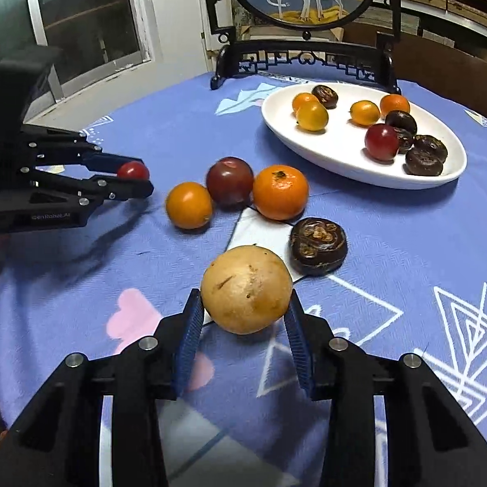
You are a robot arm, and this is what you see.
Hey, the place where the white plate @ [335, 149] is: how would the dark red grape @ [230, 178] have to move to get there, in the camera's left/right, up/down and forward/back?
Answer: 108 mm to the right, 48 mm up, 60 mm forward
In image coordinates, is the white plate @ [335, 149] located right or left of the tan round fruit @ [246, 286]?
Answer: right
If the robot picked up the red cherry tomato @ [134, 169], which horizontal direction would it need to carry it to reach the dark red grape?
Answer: right
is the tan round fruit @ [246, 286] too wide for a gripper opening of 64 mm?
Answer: nope
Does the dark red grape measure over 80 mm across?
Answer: nope
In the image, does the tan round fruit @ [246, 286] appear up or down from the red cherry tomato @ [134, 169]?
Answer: down
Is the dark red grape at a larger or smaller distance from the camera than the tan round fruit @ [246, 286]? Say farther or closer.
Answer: farther
